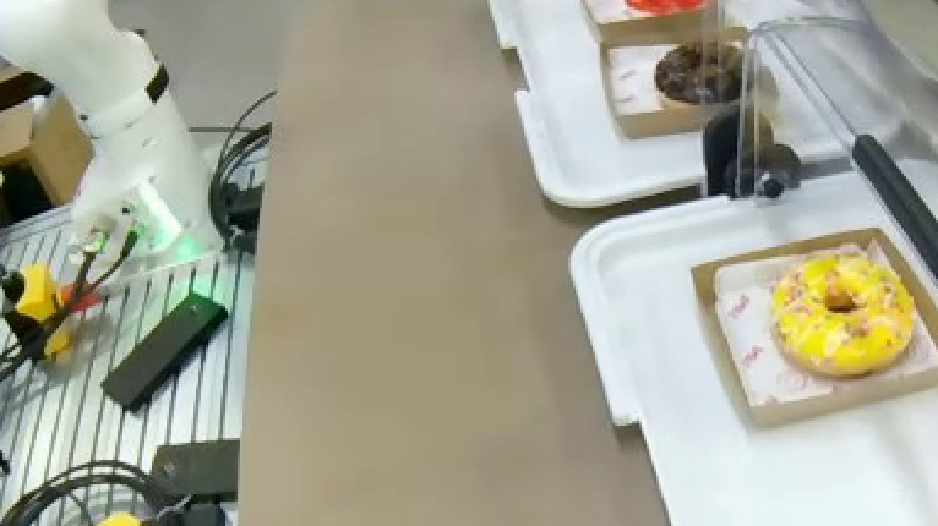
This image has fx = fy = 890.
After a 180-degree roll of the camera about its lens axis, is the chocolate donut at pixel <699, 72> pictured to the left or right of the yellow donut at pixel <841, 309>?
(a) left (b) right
b
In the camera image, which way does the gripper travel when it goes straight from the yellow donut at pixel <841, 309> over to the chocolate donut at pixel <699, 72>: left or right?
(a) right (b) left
b
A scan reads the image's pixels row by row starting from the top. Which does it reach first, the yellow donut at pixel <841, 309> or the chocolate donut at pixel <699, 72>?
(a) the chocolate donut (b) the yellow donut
a
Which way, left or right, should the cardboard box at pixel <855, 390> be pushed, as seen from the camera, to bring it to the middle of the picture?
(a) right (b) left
b
